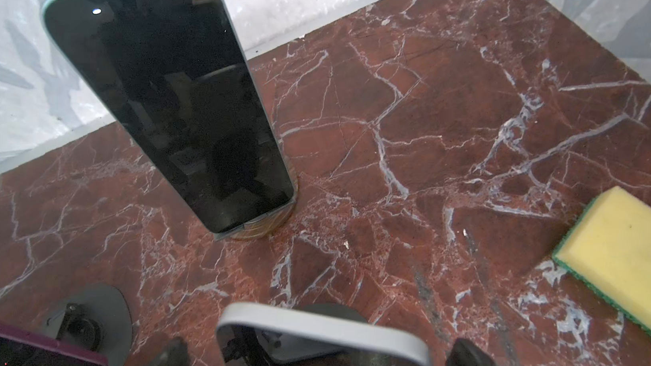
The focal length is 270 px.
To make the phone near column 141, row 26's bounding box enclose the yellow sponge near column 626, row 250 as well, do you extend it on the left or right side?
right
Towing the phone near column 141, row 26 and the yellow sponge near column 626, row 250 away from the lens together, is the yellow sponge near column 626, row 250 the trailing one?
no
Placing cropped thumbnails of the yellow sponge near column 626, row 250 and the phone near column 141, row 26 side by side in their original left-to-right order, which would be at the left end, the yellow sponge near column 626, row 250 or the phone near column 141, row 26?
the phone
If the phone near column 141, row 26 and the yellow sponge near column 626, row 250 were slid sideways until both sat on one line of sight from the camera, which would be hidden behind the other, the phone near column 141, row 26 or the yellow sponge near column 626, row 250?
the yellow sponge
